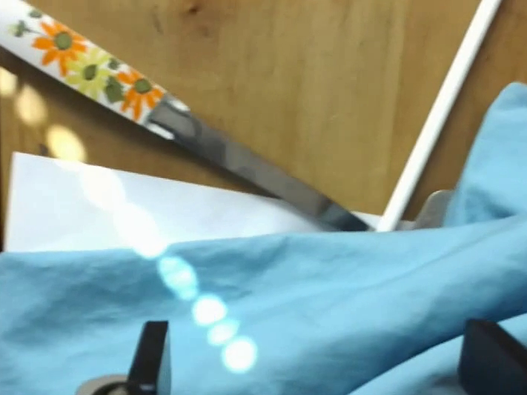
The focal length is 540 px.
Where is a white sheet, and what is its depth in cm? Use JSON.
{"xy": [184, 215], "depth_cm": 26.9}
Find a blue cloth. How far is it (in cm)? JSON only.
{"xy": [370, 290], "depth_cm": 22.7}
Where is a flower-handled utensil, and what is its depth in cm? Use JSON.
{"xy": [176, 118], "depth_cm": 25.2}
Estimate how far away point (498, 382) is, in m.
0.14
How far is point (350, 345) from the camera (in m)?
0.22
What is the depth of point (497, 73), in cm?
28.1
